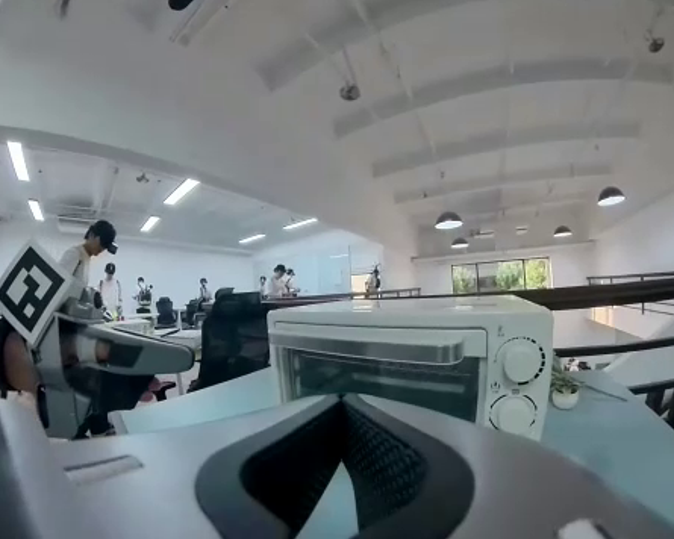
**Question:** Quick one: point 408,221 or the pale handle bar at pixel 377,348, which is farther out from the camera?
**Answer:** point 408,221

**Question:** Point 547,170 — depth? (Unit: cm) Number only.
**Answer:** 350.8

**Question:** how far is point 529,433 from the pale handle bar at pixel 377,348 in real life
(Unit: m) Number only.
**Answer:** 0.202

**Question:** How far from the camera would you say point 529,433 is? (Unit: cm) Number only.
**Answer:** 16.6

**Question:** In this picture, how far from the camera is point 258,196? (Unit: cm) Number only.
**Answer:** 254.4

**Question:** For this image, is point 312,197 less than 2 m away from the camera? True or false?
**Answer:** false

